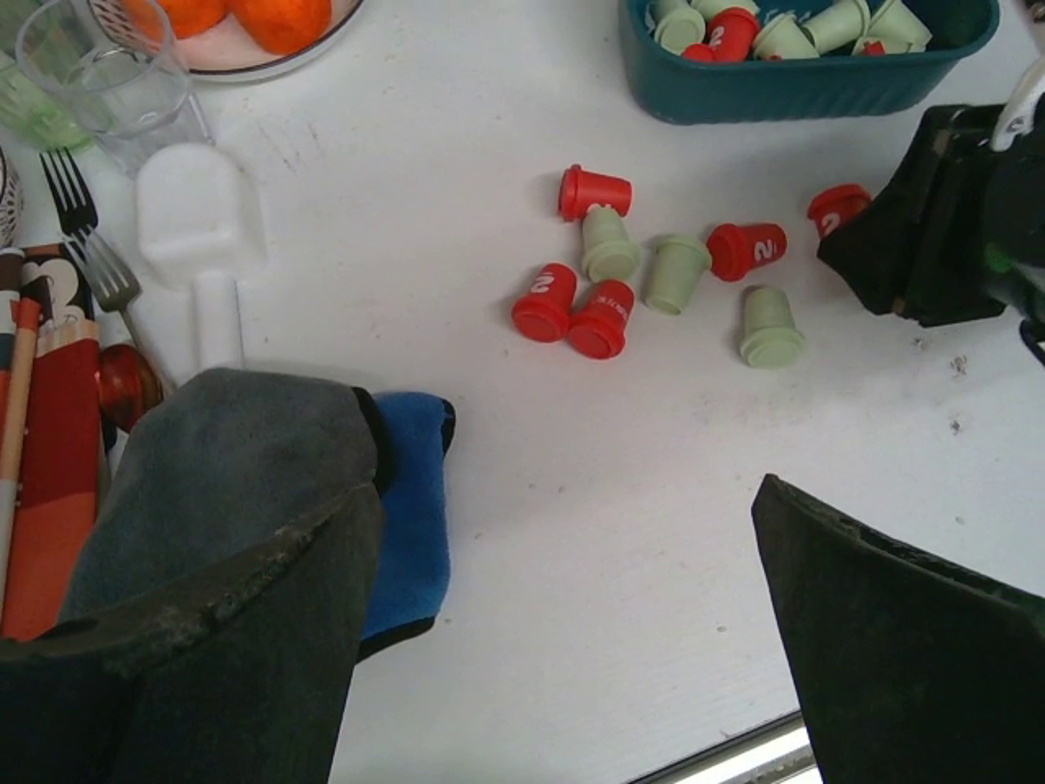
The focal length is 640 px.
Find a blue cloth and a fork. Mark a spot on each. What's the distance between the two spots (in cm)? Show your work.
Blue cloth: pixel (412, 583), depth ≈ 32.0 cm
Fork: pixel (77, 216), depth ≈ 42.4 cm
Difference in the image plane ≈ 32.4 cm
Depth difference = 42.4 − 32.0 = 10.4 cm
Straight-line distance = √(difference in the image plane² + depth difference²) = √(32.4² + 10.4²) = 34.0 cm
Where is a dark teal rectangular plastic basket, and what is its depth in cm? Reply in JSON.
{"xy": [680, 90], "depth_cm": 42.2}
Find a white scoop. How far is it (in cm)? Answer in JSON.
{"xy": [201, 229], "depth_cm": 38.1}
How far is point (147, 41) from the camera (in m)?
0.424
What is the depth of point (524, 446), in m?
0.381
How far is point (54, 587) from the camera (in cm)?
32.5
